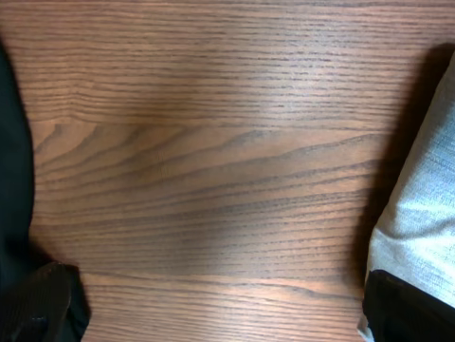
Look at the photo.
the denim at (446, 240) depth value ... 18.0 cm
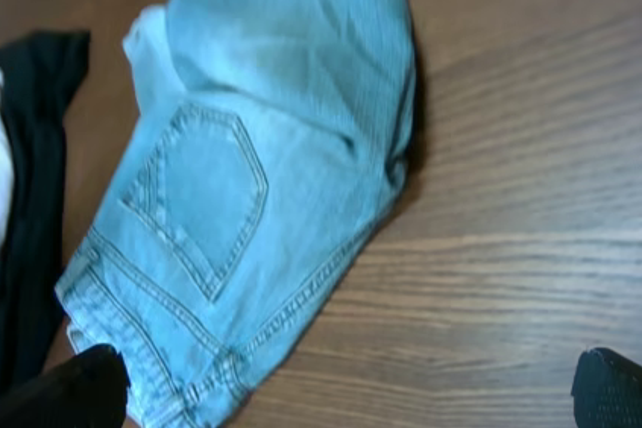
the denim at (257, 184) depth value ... 36.1 cm
